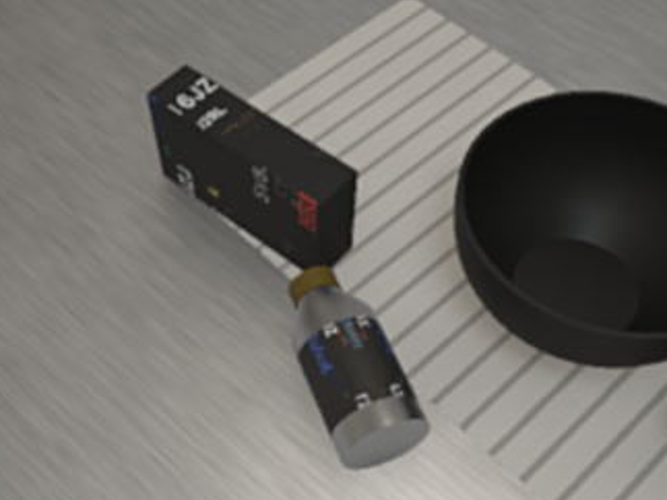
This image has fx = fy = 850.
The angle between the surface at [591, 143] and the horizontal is 71°.
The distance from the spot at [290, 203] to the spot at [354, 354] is 10.3 cm.
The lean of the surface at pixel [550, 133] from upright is 12°.
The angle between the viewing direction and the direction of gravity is 37°.
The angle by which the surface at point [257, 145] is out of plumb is 90°.
